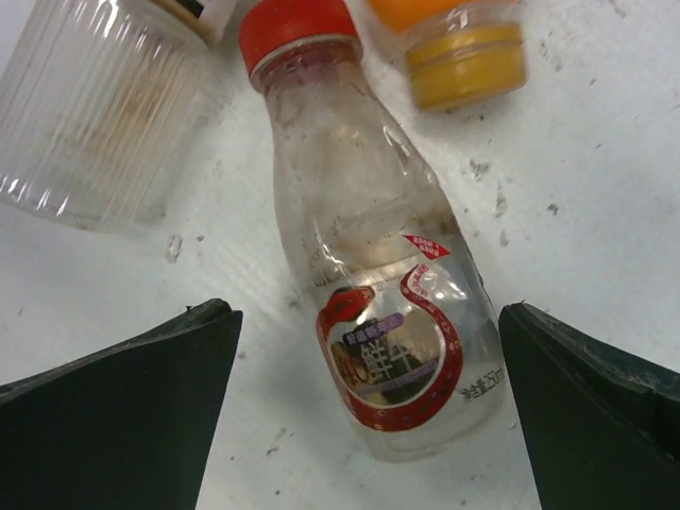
<question>How far are you from the orange bottle? Measure from the fingertips.</question>
<answer>Roughly 9.0 centimeters.</answer>
